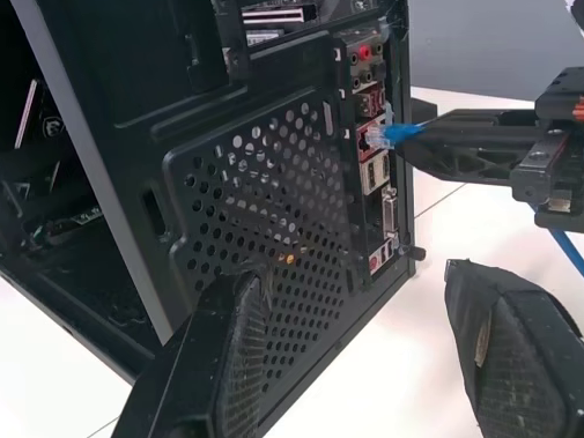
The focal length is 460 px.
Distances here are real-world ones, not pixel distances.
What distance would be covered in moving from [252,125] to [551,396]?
0.154 m

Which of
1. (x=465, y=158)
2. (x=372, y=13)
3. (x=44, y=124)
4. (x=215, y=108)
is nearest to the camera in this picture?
(x=215, y=108)

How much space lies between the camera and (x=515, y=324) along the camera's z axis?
0.067m

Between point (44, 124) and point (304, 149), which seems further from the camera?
point (44, 124)

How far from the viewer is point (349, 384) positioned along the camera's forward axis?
10.24 inches

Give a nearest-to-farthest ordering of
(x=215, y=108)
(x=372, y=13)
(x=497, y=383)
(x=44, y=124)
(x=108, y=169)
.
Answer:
(x=497, y=383), (x=108, y=169), (x=215, y=108), (x=372, y=13), (x=44, y=124)

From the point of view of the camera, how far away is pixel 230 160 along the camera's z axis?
18.4 cm

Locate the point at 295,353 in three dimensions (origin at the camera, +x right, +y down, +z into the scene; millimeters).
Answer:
(2, 73, 246)

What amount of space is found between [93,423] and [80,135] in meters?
0.195

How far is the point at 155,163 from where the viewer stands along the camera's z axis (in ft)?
0.527

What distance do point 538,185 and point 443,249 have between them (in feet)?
0.704

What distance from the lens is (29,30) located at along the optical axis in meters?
0.132

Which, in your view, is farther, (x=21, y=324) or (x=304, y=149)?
(x=21, y=324)

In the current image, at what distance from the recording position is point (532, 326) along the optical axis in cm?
6.5

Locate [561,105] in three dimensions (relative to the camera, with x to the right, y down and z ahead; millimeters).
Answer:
(102, -43, 167)

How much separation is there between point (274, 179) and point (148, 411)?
0.152 m

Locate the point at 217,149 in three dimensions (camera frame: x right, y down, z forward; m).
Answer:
(-0.028, -0.027, 0.179)

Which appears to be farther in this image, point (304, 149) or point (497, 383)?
point (304, 149)

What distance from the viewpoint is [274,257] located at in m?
0.216

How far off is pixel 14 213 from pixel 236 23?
364 millimetres

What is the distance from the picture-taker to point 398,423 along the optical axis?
0.233 metres

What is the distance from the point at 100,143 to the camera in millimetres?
145

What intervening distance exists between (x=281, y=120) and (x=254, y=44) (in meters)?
0.033
